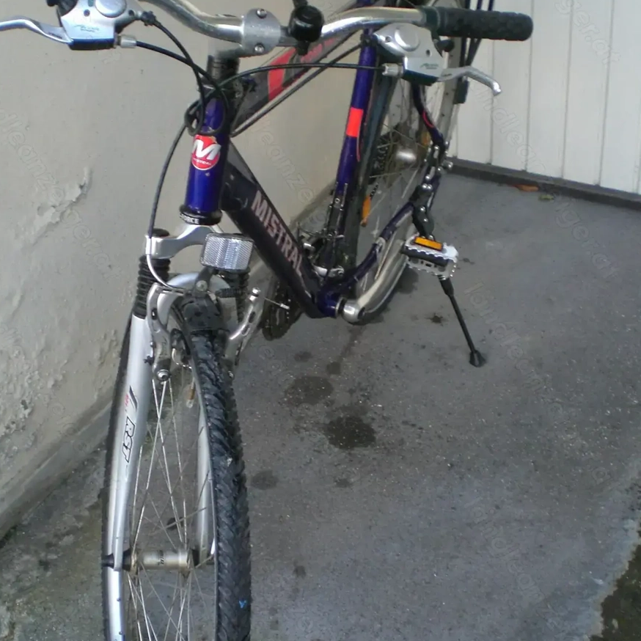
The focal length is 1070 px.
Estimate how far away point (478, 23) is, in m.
1.175
